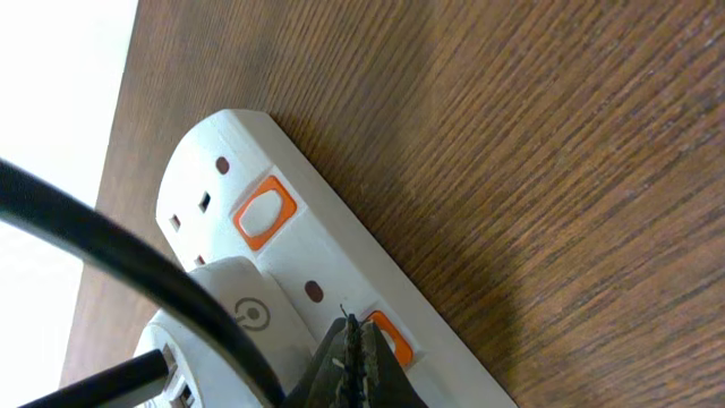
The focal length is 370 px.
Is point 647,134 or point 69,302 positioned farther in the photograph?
point 69,302

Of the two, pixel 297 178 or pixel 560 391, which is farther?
pixel 297 178

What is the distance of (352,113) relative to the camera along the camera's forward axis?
0.12 meters

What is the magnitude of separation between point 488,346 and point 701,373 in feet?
0.14

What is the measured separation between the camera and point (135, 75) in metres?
0.20

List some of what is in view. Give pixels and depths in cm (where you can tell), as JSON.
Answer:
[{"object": "white adapter", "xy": [281, 333], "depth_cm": 9.1}, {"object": "white socket", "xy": [329, 245], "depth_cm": 10.7}, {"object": "orange switch", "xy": [389, 338]}]

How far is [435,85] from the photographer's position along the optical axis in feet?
0.33

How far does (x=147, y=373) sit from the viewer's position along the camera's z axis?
0.279ft

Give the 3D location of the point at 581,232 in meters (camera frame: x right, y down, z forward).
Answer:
(0.052, 0.007, 0.085)

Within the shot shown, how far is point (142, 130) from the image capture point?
0.684 ft

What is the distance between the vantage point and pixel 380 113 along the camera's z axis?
4.46 inches

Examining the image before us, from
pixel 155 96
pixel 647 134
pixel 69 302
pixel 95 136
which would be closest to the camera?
pixel 647 134

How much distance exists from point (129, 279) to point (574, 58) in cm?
9.6

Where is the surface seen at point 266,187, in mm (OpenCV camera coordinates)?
(-29, -5, 117)

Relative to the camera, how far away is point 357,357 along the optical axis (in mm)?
76

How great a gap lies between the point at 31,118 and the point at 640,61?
0.882 feet

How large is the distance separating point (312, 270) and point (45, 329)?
37.7cm

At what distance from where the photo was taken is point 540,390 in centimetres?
9.5
